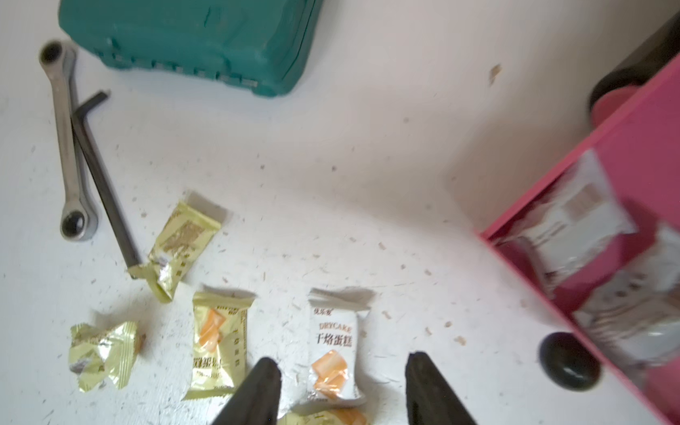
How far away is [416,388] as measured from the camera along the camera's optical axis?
0.268 feet

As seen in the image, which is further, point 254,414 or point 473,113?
point 473,113

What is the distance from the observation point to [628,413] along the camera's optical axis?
0.196 m

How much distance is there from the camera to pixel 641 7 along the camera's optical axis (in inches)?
10.17

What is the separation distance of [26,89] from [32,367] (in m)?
0.291

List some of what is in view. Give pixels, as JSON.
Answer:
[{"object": "open drawer", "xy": [665, 120]}]

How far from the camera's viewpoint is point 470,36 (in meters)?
0.269

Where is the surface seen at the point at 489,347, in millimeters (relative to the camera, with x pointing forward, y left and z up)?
(214, -118, -100)

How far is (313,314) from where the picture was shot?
222 mm

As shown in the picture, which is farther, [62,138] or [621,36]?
[62,138]

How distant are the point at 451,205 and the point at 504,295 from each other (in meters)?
0.079

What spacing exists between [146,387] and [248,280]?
0.126 metres

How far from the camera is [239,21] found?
0.234 metres

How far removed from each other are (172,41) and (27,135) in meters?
0.226

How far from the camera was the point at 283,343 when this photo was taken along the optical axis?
23.2 cm

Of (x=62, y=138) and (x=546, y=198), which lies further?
(x=62, y=138)

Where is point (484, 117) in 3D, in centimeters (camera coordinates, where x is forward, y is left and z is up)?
(25.1, -13.2, 8.0)

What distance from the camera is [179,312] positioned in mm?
247
